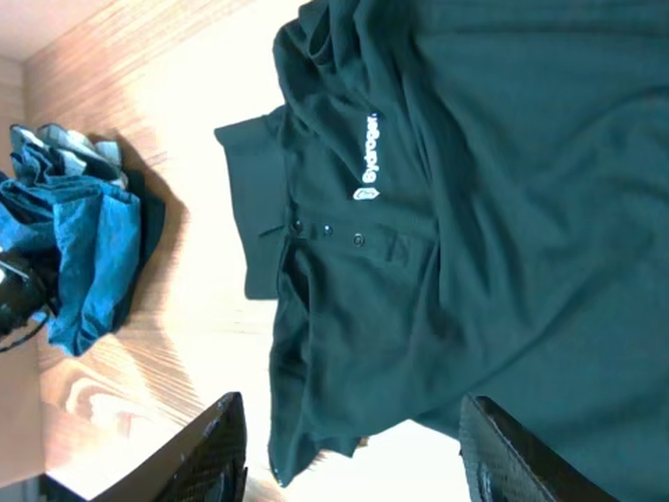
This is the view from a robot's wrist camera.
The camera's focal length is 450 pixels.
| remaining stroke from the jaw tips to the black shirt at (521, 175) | 10.1 in |
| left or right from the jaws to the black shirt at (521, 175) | right |
